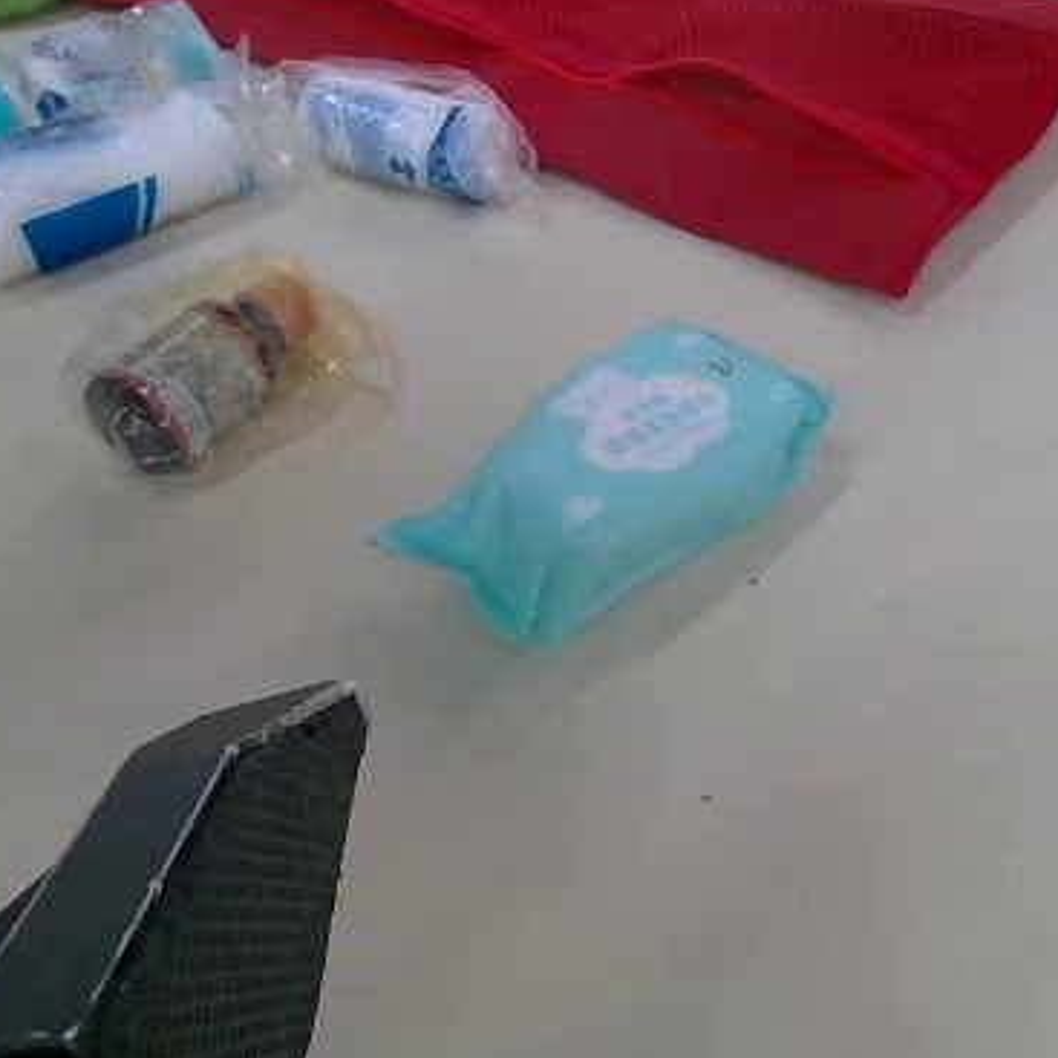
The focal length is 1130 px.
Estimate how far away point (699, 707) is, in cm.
20.6
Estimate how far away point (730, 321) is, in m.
0.29
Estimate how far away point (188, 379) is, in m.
0.26
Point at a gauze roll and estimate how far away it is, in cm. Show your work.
Position in the image: (15, 209)
Opposite edges: (55, 121), (104, 250)
Size in the image = √((104 − 55)² + (250 − 121)²) = 138 px
Actual size ≈ 3.8 cm
Distance = focal length × actual size / size in the image = 1130 × 3.8 / 138 = 31.1 cm
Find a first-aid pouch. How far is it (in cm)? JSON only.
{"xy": [670, 442], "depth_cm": 22.5}
